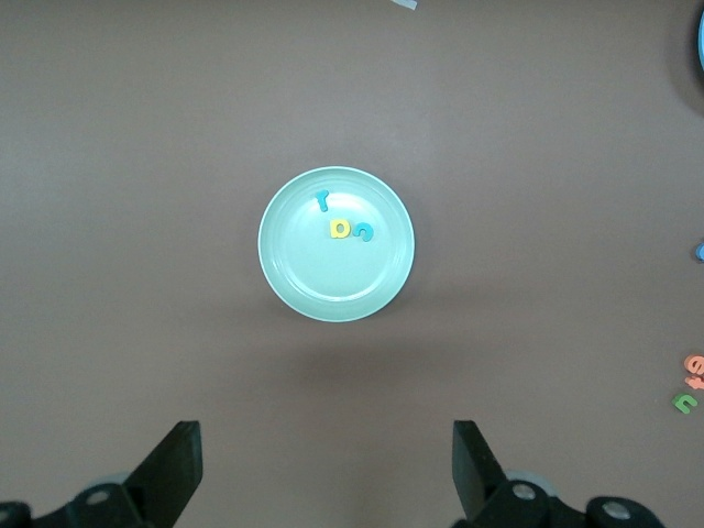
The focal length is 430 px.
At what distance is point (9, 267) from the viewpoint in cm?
58.0

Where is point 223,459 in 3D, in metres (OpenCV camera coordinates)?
(-0.189, 0.274, 0.610)

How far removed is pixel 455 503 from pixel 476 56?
0.610 metres

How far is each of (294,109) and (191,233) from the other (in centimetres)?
21.2

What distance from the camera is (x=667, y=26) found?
52.1 cm

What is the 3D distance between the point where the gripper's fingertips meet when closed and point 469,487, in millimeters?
58

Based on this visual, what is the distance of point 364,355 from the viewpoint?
0.585m

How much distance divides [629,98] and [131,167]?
0.647 meters

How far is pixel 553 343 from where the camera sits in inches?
22.70

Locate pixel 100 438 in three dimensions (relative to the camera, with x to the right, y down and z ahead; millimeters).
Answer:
(-368, 245, 610)

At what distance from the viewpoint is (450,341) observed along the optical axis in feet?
1.901

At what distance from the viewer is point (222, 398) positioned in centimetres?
59.8

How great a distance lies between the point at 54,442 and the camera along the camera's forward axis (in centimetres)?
61.3

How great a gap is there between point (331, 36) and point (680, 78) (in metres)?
0.439

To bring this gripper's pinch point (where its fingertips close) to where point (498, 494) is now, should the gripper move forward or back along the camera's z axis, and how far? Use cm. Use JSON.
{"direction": "back", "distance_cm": 5.8}

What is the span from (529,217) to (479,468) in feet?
1.620

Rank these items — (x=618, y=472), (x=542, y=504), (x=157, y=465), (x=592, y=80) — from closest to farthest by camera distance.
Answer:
1. (x=542, y=504)
2. (x=157, y=465)
3. (x=592, y=80)
4. (x=618, y=472)

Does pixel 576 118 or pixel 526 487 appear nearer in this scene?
pixel 526 487

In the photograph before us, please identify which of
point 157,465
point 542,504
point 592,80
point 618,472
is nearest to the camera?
point 542,504

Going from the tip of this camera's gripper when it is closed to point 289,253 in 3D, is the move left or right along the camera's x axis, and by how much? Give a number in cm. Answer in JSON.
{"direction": "left", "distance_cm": 7.6}

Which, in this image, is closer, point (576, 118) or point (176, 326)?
point (576, 118)

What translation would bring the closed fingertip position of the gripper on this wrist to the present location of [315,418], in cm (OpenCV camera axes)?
(-4.6, 14.8, 43.4)

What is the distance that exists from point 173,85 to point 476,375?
55.6 cm

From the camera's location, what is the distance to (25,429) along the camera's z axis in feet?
2.005

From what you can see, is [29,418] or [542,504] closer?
[542,504]

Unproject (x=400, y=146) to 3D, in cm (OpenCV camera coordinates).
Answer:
(5.9, -15.7, 54.7)

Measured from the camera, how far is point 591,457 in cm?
59.7
